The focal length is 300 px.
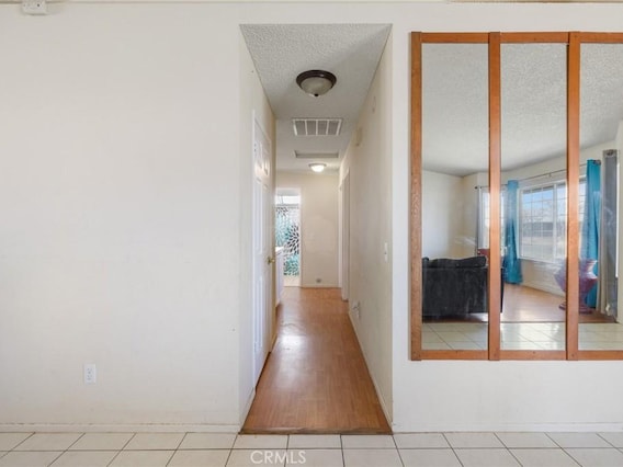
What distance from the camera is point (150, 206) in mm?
1843

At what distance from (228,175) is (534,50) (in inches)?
79.4

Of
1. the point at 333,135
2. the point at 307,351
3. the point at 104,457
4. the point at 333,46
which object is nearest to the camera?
the point at 104,457

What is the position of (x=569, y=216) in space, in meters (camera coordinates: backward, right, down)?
(-1.76, 1.59, -0.10)

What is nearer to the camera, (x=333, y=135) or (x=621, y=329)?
(x=621, y=329)

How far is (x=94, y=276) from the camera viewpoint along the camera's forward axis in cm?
187

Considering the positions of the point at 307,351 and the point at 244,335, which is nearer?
the point at 244,335

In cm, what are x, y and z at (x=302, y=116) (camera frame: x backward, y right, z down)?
(-316, -9, -124)

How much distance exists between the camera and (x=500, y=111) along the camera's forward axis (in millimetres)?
1787

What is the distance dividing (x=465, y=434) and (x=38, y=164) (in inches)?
119

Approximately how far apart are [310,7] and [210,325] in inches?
79.3

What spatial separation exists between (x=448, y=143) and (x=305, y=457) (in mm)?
2011

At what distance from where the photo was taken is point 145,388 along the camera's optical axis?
1861 mm

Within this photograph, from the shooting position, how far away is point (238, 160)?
1.83m

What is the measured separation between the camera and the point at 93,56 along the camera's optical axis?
6.07 feet

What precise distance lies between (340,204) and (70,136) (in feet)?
15.2

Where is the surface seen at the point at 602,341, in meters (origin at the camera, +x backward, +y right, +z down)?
(-1.79, 1.83, 0.68)

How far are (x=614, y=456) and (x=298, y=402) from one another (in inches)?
71.7

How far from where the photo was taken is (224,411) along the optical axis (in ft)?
6.04

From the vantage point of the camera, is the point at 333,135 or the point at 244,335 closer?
the point at 244,335

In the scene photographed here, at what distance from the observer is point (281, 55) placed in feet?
6.86

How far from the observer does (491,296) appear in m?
1.79

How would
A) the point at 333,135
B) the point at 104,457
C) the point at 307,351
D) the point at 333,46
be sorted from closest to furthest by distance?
the point at 104,457, the point at 333,46, the point at 307,351, the point at 333,135
